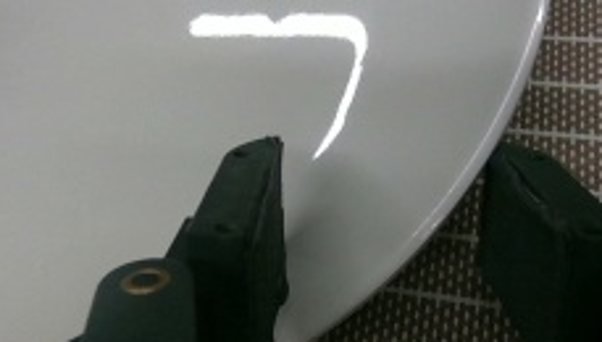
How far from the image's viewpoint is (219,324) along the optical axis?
0.243 feet

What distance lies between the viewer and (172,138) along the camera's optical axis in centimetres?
12.7

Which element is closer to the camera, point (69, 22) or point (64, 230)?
point (64, 230)

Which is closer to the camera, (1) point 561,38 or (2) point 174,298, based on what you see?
(2) point 174,298

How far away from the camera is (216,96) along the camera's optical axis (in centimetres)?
12.9

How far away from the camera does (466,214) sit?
107 millimetres

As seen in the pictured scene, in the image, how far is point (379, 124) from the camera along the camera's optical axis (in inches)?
4.05

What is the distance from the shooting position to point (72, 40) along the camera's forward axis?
161mm

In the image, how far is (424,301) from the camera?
0.11m

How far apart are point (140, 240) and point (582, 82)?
10.0 cm

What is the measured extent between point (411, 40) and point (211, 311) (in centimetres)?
6.5

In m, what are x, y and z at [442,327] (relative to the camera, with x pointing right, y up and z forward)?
(0.028, -0.030, 0.111)

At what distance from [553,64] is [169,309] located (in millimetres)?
104

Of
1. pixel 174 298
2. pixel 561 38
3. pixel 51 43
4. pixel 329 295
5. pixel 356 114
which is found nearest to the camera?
pixel 174 298

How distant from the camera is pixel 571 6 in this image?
0.434 feet

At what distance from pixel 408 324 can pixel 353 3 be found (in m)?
0.07

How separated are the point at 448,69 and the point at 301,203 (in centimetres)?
3.5

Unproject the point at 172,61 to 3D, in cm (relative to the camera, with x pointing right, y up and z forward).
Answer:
(-3.1, 2.7, 14.1)

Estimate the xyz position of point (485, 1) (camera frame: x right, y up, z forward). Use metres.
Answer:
(0.033, 0.030, 0.099)

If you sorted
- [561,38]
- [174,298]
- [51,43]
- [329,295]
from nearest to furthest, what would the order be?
[174,298], [329,295], [561,38], [51,43]

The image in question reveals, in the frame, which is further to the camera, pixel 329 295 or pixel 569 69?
pixel 569 69

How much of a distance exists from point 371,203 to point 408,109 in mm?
19

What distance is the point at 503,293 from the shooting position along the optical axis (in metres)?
0.08
